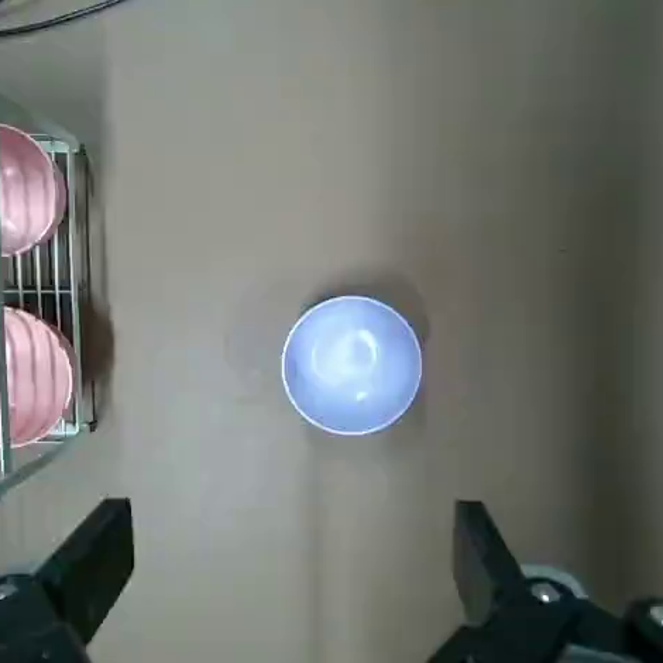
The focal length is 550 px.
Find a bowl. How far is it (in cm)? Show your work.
Location: (353, 359)
Edges: (282, 366), (421, 366)
Size in pixels = 421 - 282 = 139 px
Actual size ≈ 13.8 cm
Depth = focal length × actual size / size in pixels = 550 × 13.8 / 139 = 54.6 cm
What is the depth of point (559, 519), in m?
0.599
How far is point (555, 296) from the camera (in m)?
0.580
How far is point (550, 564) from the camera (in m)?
0.603
